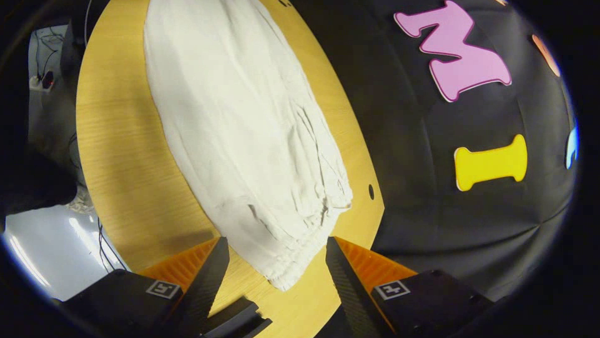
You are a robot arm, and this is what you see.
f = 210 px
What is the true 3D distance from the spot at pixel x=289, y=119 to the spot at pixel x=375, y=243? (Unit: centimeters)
About 68.5 centimeters.

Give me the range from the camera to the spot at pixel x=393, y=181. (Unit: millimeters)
About 693 millimeters.

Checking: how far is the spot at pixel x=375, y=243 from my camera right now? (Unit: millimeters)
About 719 millimeters.

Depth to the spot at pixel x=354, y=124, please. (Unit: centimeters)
About 64.3 centimeters.

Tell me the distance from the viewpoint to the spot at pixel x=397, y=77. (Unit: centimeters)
About 52.6 centimeters.

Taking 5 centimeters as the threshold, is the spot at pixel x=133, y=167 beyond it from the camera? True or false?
True.

